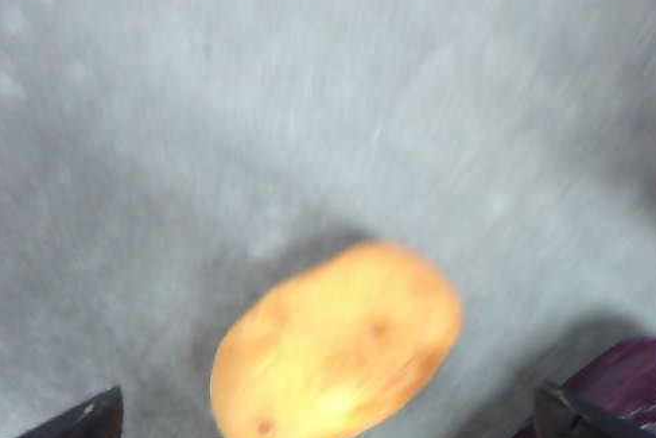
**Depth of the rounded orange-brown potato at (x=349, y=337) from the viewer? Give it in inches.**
7.9 in.

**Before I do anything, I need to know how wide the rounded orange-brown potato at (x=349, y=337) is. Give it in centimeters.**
5.8 cm.

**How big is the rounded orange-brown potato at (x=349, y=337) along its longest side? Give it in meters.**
0.094 m.

